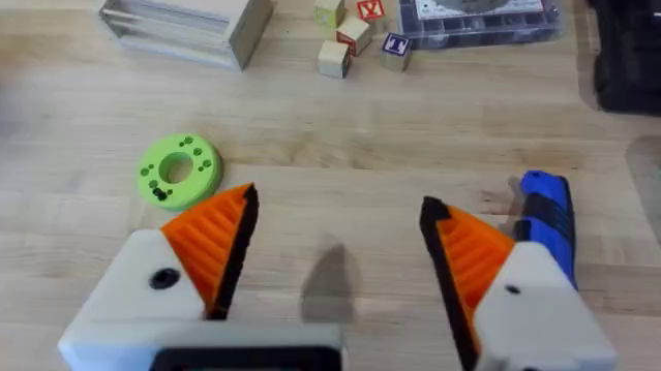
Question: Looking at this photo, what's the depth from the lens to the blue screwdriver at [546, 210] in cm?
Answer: 35.4 centimetres

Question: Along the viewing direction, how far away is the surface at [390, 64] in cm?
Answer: 45.3 centimetres

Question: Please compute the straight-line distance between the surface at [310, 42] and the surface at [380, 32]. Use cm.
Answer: 9.0 centimetres

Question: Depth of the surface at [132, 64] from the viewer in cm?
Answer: 49.3 centimetres

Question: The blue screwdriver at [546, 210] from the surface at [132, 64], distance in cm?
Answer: 51.5 centimetres

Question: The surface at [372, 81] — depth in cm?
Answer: 45.9 centimetres

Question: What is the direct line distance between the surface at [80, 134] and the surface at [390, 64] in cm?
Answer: 38.5 centimetres

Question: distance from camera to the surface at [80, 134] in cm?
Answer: 46.0 centimetres

